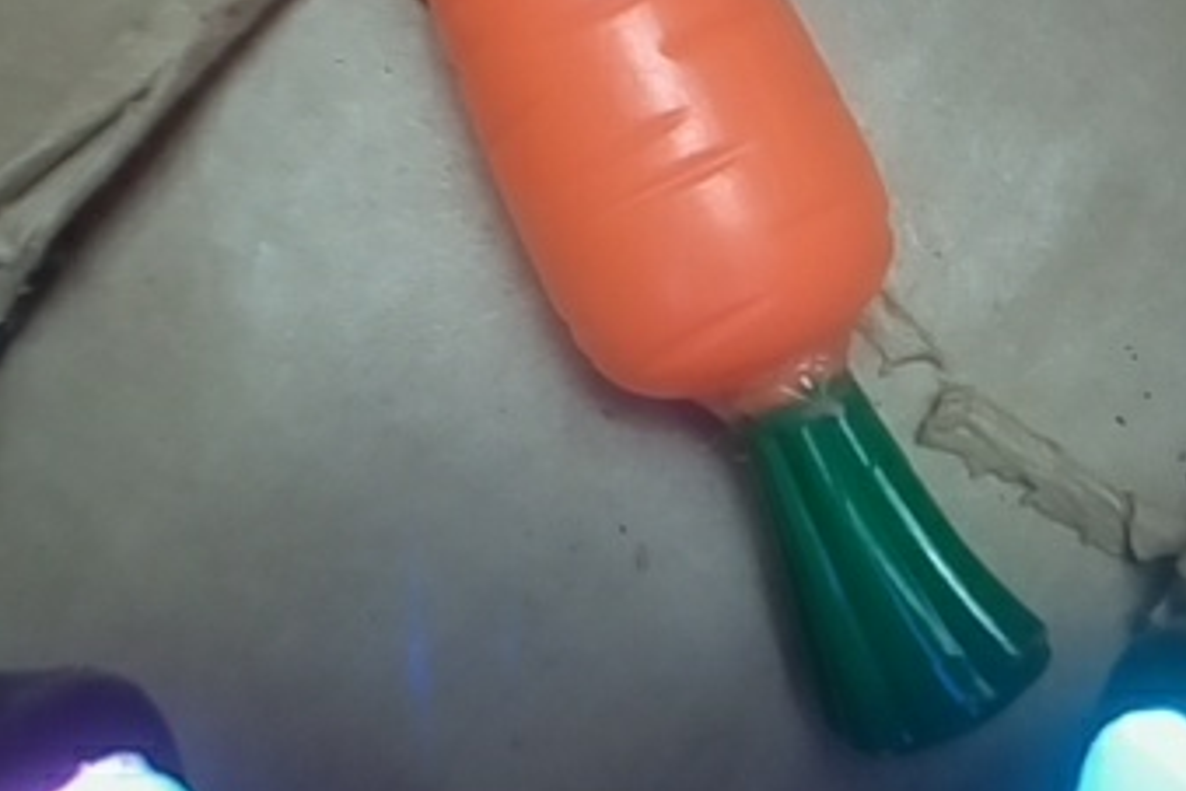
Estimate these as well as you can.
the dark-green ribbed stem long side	0.030 meters.
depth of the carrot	0.091 meters.
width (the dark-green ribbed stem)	0.016 meters.
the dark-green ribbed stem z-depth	0.092 meters.
